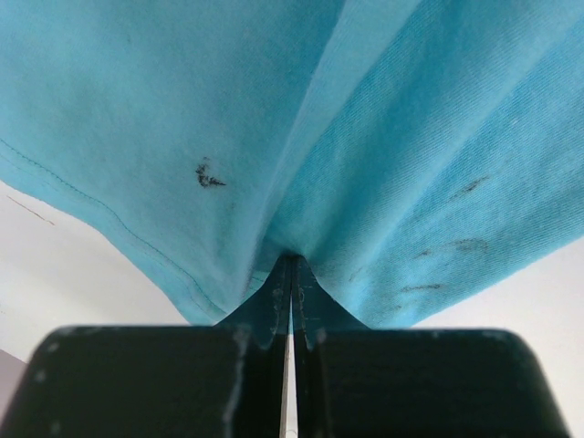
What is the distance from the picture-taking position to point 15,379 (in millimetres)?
384

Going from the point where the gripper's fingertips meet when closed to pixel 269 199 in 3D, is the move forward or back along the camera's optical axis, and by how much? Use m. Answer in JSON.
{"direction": "back", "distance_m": 0.028}

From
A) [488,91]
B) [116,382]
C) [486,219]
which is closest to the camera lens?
[116,382]

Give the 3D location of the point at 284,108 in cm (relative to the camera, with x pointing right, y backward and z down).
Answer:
(-0.3, -10.1, -3.2)

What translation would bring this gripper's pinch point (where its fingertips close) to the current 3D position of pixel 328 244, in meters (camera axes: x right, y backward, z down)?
(0.014, 0.021, -0.010)

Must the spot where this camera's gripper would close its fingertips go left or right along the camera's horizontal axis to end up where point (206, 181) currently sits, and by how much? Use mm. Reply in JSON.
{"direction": "left", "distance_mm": 29}

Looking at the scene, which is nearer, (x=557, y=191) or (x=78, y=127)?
(x=557, y=191)

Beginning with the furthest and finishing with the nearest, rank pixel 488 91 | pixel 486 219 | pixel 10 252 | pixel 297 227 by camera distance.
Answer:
pixel 10 252
pixel 297 227
pixel 486 219
pixel 488 91

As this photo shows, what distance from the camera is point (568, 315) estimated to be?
0.420 feet

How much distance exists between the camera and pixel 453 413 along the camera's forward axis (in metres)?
0.030

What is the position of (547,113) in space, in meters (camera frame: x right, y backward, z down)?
(0.061, -0.085, -0.026)

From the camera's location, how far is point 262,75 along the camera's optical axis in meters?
0.097

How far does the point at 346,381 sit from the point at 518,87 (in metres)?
0.084

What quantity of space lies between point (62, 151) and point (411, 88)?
0.126 m

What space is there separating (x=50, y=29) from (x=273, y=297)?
0.102m

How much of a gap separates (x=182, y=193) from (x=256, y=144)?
0.039 m

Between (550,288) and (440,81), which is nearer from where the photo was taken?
(440,81)

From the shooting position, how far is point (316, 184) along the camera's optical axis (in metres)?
0.115

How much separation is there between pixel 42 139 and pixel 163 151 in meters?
0.050

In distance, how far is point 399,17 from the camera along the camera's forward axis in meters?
0.079

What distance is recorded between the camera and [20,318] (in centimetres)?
27.2

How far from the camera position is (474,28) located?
0.246 feet

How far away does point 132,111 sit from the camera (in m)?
0.116

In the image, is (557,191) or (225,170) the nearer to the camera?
(557,191)

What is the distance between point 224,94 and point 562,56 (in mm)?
83

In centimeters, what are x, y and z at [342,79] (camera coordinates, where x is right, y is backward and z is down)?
(1.2, -9.0, -3.6)

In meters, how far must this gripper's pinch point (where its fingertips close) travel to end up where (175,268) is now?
0.052
